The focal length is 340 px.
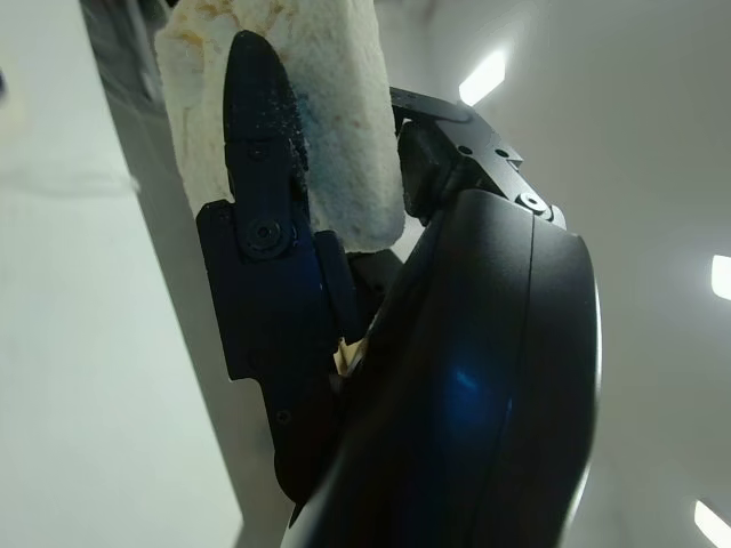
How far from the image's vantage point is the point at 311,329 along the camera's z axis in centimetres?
7.0

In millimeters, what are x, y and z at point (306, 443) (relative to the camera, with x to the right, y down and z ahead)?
(-10, 34, 67)

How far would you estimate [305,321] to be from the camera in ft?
0.231

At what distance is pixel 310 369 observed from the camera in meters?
0.069

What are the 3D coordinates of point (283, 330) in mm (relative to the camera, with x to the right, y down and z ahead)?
(-15, 12, 70)

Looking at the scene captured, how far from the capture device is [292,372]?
6.9 centimetres

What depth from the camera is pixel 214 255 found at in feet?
0.233

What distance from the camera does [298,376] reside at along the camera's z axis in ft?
0.227

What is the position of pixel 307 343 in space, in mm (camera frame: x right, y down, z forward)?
(-10, 15, 70)

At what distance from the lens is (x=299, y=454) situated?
0.220 ft

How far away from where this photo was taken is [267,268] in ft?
0.234

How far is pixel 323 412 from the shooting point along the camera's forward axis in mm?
68
